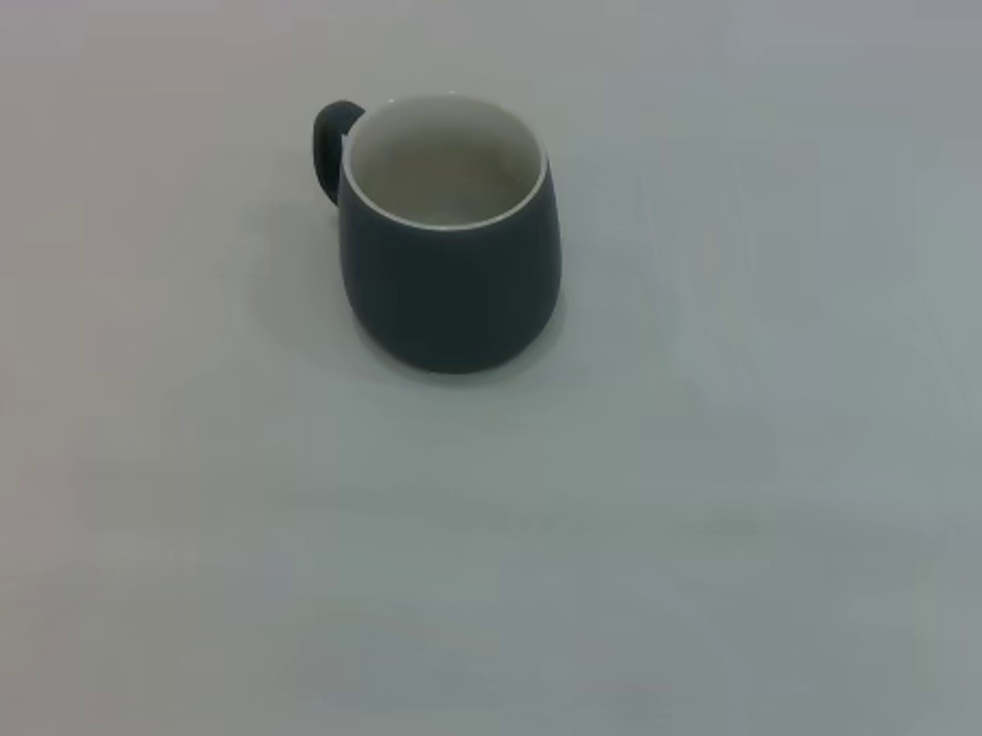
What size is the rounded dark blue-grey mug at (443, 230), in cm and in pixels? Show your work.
Physical span ~ 11.6 cm
Edges: (421, 98), (467, 373)
Span in pixels = sqrt((467 - 421)**2 + (373 - 98)**2) = 279 px
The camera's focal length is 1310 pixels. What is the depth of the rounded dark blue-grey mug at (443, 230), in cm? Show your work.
Depth = focal length * physical span / span in pixels = 1310 * 11.6 / 279 = 54.5 cm
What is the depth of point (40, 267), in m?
0.58
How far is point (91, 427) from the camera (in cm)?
54.7
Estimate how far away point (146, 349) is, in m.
0.57
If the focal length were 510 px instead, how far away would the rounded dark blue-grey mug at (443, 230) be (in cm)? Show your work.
Depth = focal length * physical span / span in pixels = 510 * 11.6 / 279 = 21.2 cm
